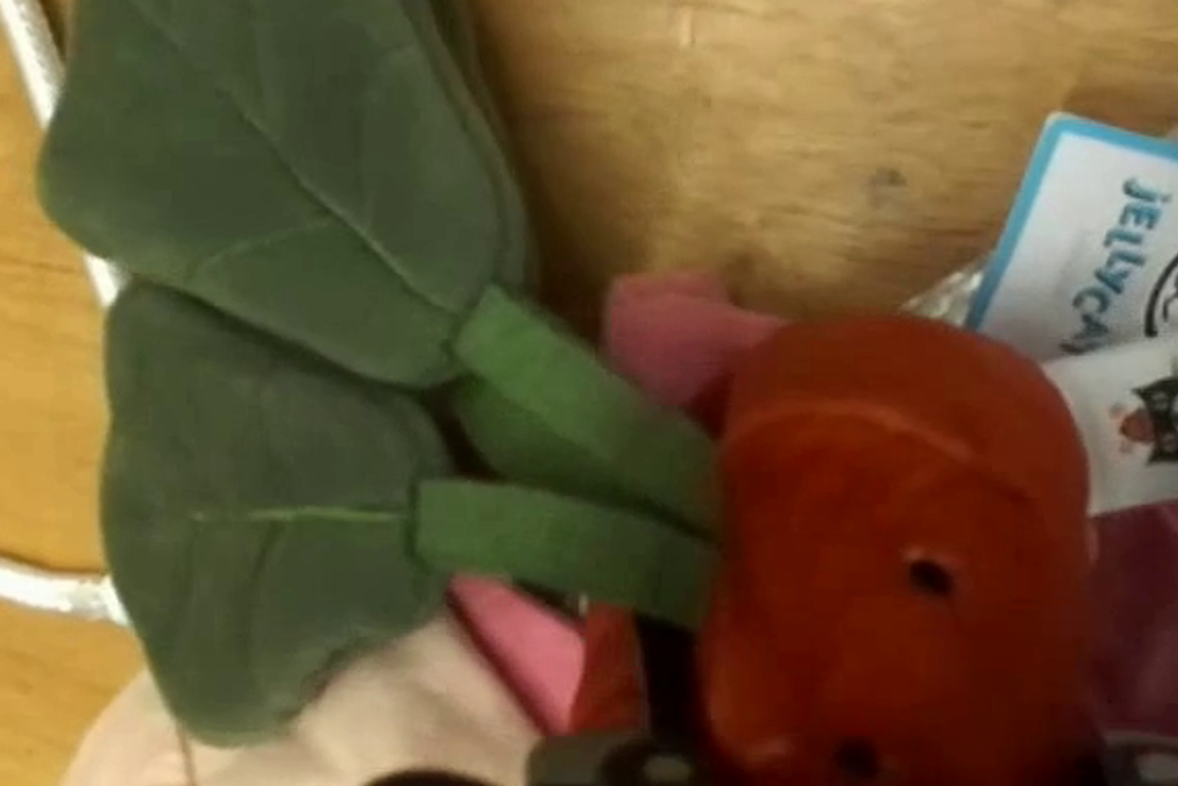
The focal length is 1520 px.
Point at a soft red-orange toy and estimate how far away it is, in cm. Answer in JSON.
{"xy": [889, 650], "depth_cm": 13.0}
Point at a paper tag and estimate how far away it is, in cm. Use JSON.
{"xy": [1174, 236], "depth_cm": 17.4}
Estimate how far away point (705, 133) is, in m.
0.20
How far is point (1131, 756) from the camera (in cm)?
13.2
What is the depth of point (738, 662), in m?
0.13
